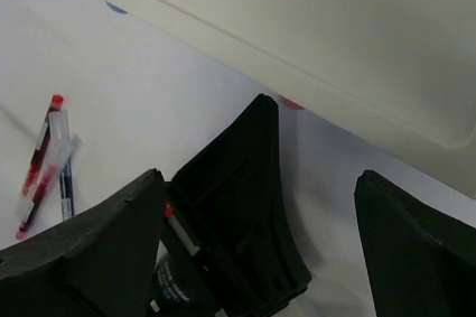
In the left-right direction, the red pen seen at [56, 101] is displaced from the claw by 20 cm left.
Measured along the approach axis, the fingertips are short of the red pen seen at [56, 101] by 21 cm.
